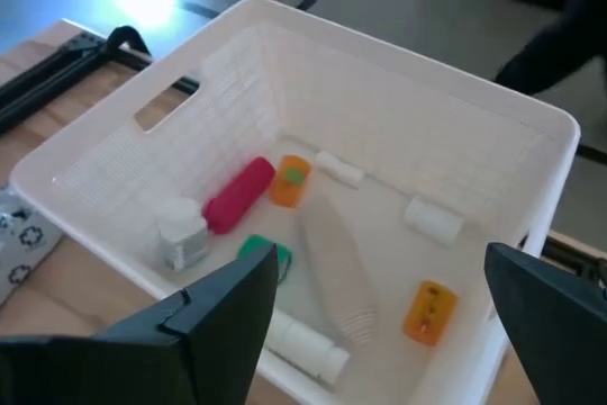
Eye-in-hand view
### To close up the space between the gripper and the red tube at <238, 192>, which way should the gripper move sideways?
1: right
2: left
2: left

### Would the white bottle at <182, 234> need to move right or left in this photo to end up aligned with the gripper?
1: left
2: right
2: right

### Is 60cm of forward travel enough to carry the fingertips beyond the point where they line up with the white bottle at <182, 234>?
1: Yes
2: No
1: Yes

